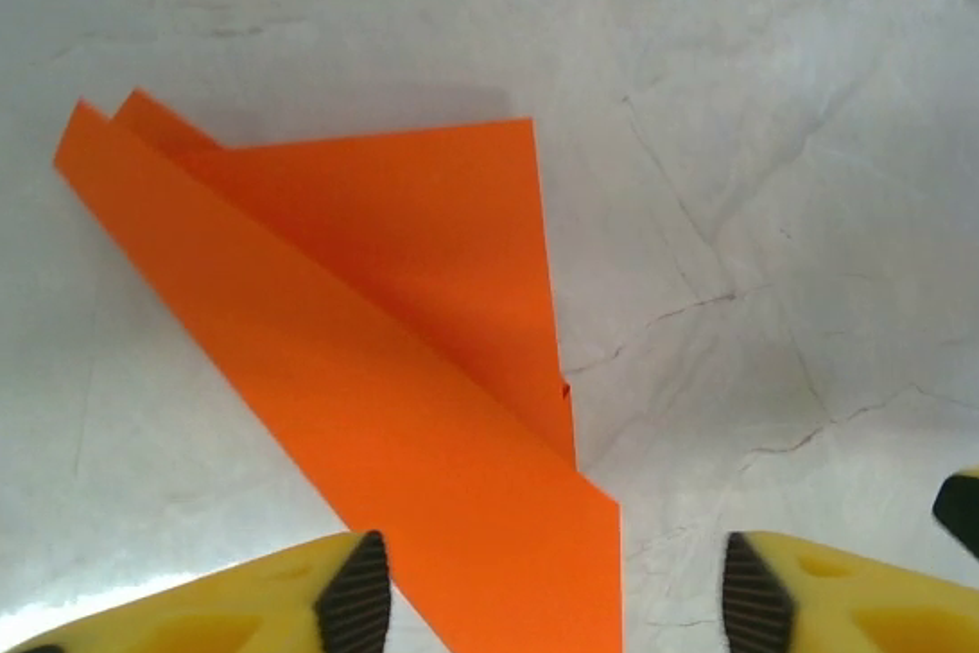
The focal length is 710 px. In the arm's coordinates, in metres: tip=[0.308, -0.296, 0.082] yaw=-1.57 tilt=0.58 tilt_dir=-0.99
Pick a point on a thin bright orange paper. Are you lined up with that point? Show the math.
Thin bright orange paper: pixel (361, 280)
Where the gripper would land: (421, 447)
Error right in the image ~ -0.008 m
Error up in the image ~ 0.033 m
Image right, in the arm's axes = (cos(yaw), sin(yaw)) = (cos(-1.57), sin(-1.57)) = (0.001, -1.000)
Image up, in the arm's axes = (-sin(yaw), cos(yaw)) = (1.000, 0.001)
Move = error right * image right + error up * image up = -0.008 * (0.001, -1.000) + 0.033 * (1.000, 0.001) = (0.033, 0.008) m
New position = tip + move = (0.308, -0.296) + (0.033, 0.008) = (0.341, -0.288) m
Length of the move = sqrt(0.033**2 + 0.008**2) = 0.034 m
Lined up (within 0.02 m)? 0.034 >= 0.02, so no
